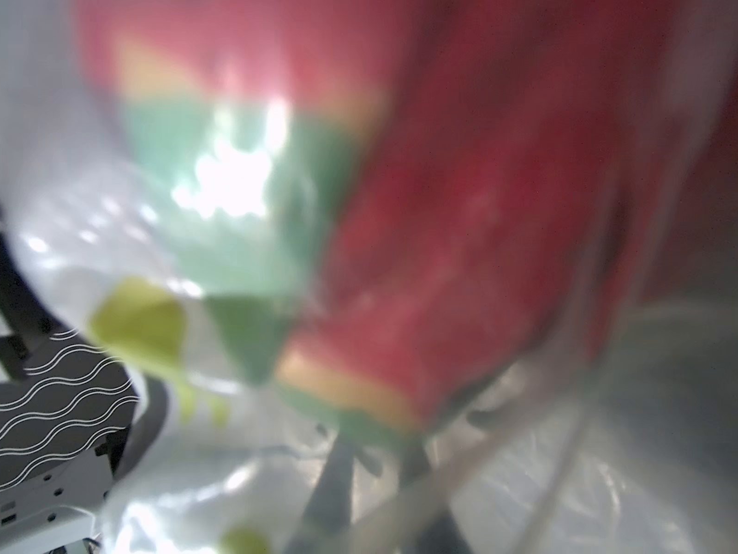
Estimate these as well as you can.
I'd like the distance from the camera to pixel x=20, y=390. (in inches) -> 20.3 inches
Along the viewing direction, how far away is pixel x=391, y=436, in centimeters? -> 8.9 centimeters
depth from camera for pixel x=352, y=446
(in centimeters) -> 9.1 centimeters
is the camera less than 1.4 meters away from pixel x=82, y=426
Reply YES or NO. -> YES
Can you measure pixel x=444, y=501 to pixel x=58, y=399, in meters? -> 0.725 meters
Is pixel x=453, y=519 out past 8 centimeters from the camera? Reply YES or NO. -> YES
